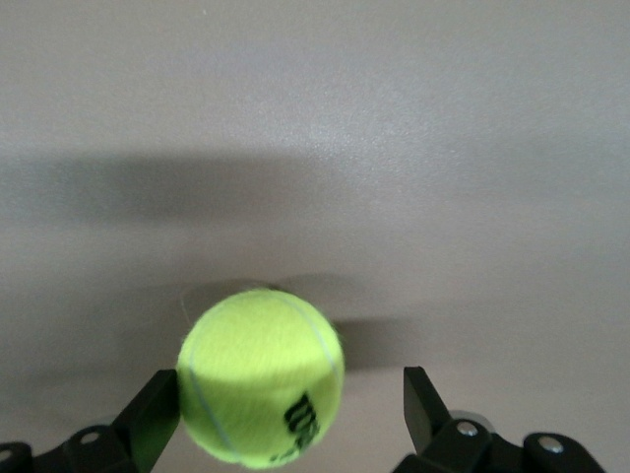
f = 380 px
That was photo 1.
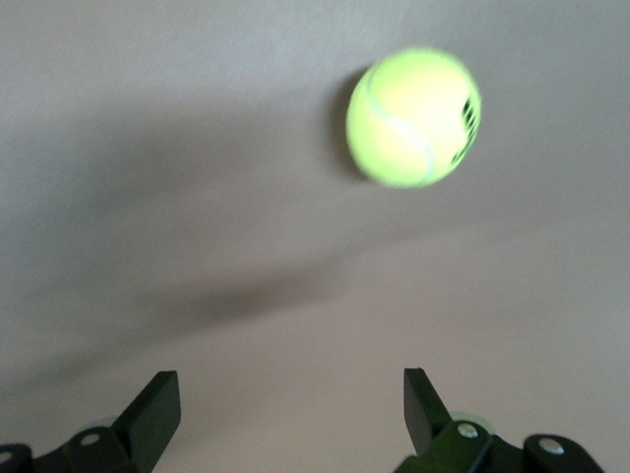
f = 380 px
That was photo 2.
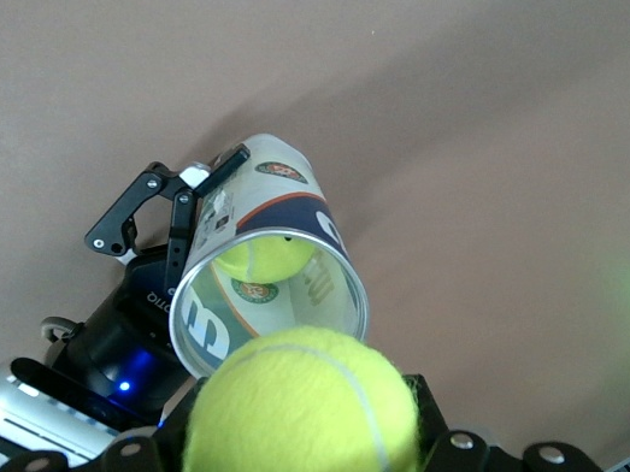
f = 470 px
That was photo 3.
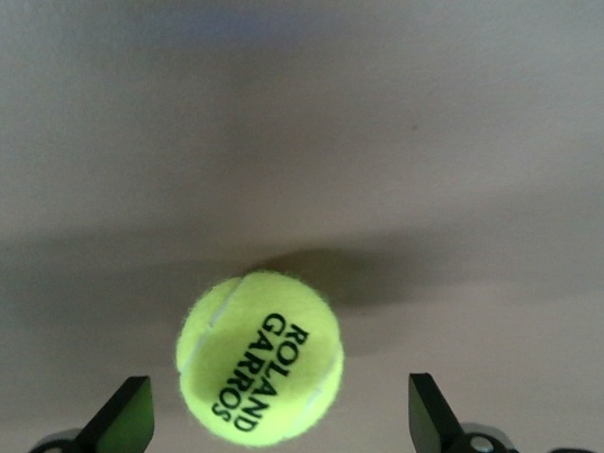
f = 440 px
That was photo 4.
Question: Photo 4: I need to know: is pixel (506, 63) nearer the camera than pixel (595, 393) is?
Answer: Yep

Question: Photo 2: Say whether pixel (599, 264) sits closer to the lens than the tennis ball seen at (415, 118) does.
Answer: Nope

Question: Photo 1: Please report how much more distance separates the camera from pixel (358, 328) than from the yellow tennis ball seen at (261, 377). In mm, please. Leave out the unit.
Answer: 56

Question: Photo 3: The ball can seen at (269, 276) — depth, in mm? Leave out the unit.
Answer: 270

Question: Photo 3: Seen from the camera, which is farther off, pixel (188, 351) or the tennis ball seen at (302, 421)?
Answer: pixel (188, 351)

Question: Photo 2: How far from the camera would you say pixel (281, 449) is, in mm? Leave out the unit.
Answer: 310

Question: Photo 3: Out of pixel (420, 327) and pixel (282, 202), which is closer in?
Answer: pixel (282, 202)

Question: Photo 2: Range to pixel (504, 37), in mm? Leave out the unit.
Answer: 224

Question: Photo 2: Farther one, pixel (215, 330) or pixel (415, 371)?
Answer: pixel (215, 330)

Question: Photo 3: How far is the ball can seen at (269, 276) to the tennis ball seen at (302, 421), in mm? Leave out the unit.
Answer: 167

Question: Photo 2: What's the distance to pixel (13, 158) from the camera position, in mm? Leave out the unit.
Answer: 202

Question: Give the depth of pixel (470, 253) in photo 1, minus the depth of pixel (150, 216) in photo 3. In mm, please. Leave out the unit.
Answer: -186

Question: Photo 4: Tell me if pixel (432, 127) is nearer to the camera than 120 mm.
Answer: Nope

